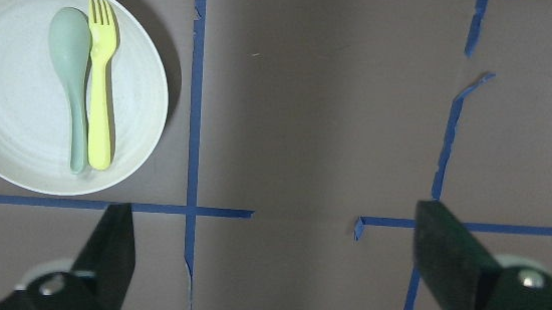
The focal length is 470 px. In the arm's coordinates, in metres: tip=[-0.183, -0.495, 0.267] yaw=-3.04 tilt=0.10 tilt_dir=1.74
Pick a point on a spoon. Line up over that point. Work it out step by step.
Spoon: pixel (68, 35)
Going straight down, the gripper lands at: (256, 51)
Gap right in the picture ≈ -0.158 m
Gap up in the picture ≈ 0.020 m
Picture right, in the arm's axes = (cos(yaw), sin(yaw)) = (cos(-3.04), sin(-3.04)) = (-0.995, -0.101)
Picture up, in the arm's axes = (-sin(yaw), cos(yaw)) = (0.101, -0.995)
Move = gap right × picture right + gap up × picture up = -0.158 × (-0.995, -0.101) + 0.020 × (0.101, -0.995) = (0.159, -0.004) m
New position = tip + move = (-0.183, -0.495) + (0.159, -0.004) = (-0.024, -0.499) m
Length of the move = √(0.159² + (-0.004)²) = 0.159 m
Lined up to begin with (within 0.02 m)? 0.159 ≥ 0.02, so no
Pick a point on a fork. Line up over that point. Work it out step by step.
Fork: pixel (102, 21)
Going straight down, the gripper lands at: (256, 51)
Gap right in the picture ≈ -0.128 m
Gap up in the picture ≈ 0.031 m
Picture right, in the arm's axes = (cos(yaw), sin(yaw)) = (cos(-3.04), sin(-3.04)) = (-0.995, -0.101)
Picture up, in the arm's axes = (-sin(yaw), cos(yaw)) = (0.101, -0.995)
Move = gap right × picture right + gap up × picture up = -0.128 × (-0.995, -0.101) + 0.031 × (0.101, -0.995) = (0.130, -0.018) m
New position = tip + move = (-0.183, -0.495) + (0.130, -0.018) = (-0.053, -0.513) m
Length of the move = √(0.130² + (-0.018)²) = 0.131 m
Lined up to begin with (within 0.02 m)? 0.131 ≥ 0.02, so no
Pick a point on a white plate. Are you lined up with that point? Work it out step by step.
White plate: pixel (2, 95)
Going straight down, the gripper lands at: (256, 51)
Gap right in the picture ≈ -0.231 m
Gap up in the picture ≈ -0.035 m
Picture right, in the arm's axes = (cos(yaw), sin(yaw)) = (cos(-3.04), sin(-3.04)) = (-0.995, -0.101)
Picture up, in the arm's axes = (-sin(yaw), cos(yaw)) = (0.101, -0.995)
Move = gap right × picture right + gap up × picture up = -0.231 × (-0.995, -0.101) + (-0.035) × (0.101, -0.995) = (0.226, 0.058) m
New position = tip + move = (-0.183, -0.495) + (0.226, 0.058) = (0.043, -0.437) m
Length of the move = √(0.226² + 0.058²) = 0.233 m
Lined up (within 0.02 m)? 0.233 ≥ 0.02, so no
